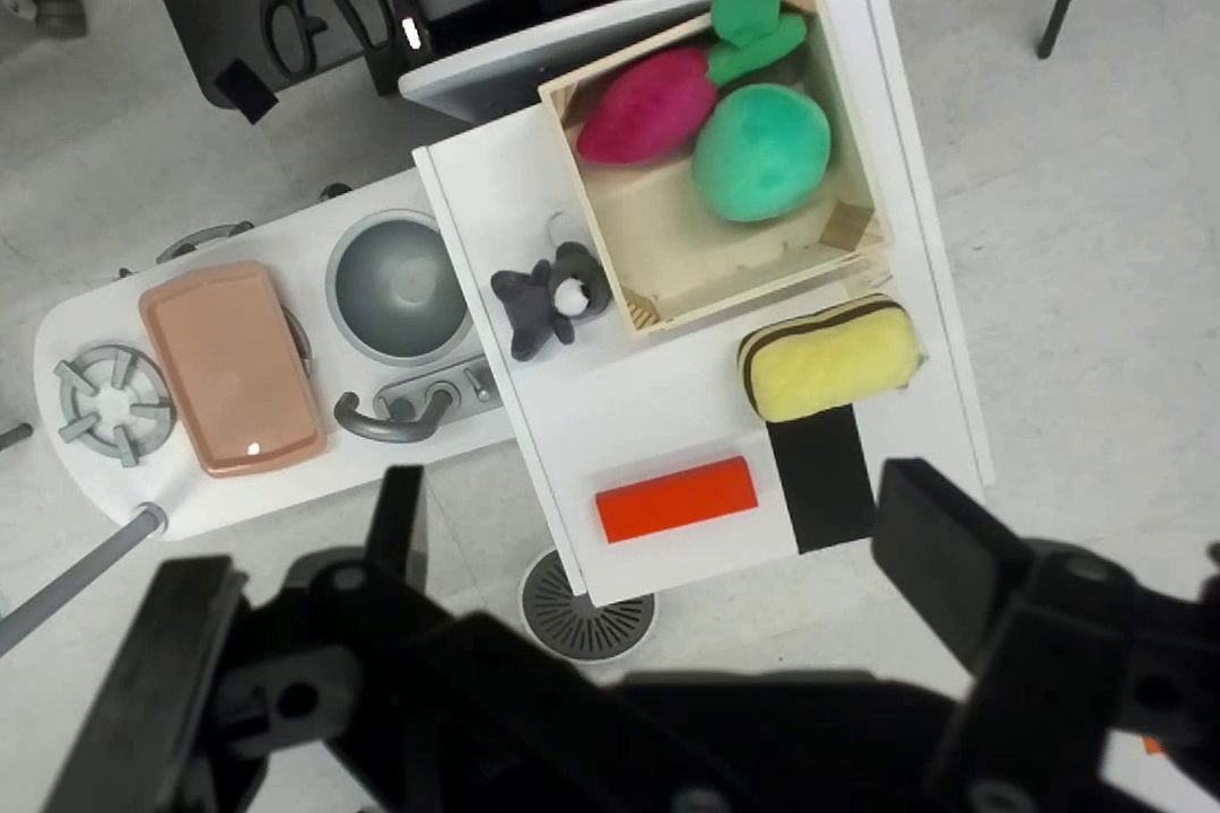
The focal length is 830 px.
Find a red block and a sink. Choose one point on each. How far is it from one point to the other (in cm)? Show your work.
Red block: pixel (677, 499), depth ~ 49.5 cm
Sink: pixel (406, 287), depth ~ 87.7 cm
Gap across the image ~ 27.6 cm
Depth gap = 87.7 - 49.5 = 38.2 cm
Straight-line distance = sqrt(gap across the image**2 + depth gap**2) = sqrt(27.6**2 + 38.2**2) = 47.1 cm
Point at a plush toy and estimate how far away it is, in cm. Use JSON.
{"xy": [834, 361], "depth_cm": 42.8}
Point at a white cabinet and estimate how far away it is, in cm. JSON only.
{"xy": [598, 419], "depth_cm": 50.3}
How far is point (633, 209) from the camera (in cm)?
46.5
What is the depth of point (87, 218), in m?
1.37
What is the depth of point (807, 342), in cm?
43.4
